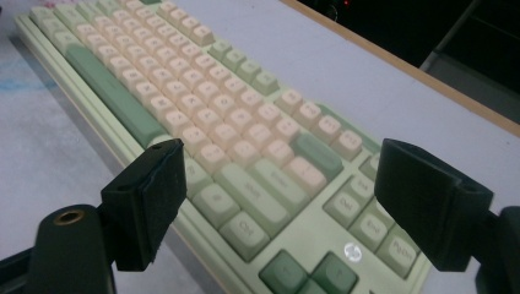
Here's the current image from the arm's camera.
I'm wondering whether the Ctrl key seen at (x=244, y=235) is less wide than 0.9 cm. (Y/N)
N.
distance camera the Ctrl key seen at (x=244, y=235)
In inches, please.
About 5.4 in.
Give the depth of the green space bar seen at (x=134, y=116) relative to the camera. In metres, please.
About 0.175 m.
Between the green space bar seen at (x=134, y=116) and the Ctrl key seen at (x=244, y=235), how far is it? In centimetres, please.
About 10.7 cm.
